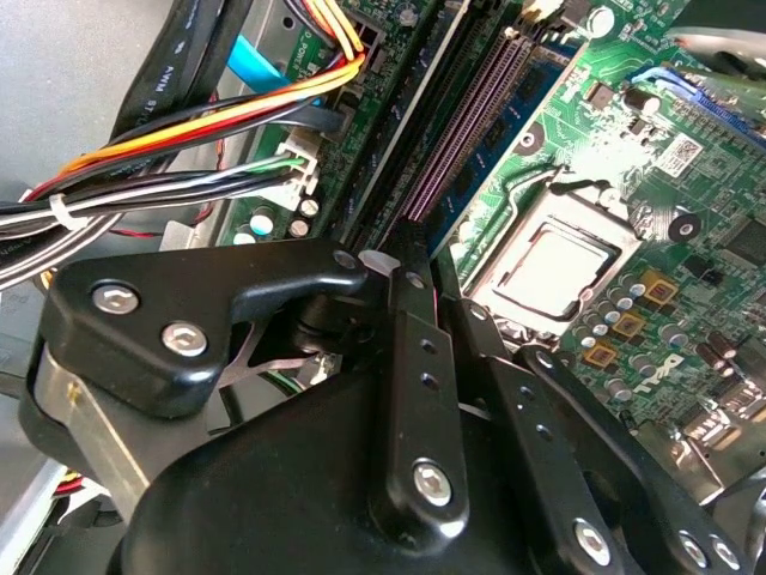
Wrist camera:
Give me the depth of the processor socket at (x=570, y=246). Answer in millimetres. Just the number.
176
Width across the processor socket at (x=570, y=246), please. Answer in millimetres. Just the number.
55
